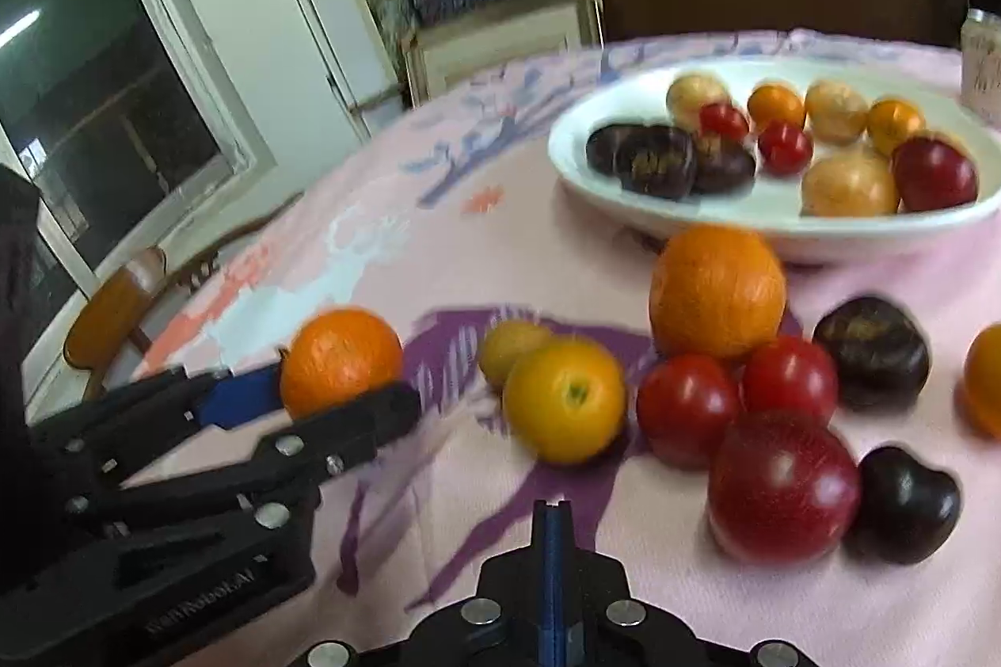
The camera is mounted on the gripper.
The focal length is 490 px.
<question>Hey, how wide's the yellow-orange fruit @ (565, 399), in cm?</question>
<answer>It's about 3.6 centimetres across.</answer>
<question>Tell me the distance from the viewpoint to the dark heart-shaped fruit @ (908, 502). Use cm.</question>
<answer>Its depth is about 9.0 centimetres.</answer>
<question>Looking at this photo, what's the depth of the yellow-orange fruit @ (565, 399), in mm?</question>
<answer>Roughly 131 millimetres from the viewpoint.</answer>
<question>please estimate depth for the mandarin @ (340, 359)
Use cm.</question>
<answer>That's 13.5 centimetres.</answer>
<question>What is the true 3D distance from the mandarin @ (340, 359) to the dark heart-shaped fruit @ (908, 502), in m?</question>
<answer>0.157 metres or so.</answer>
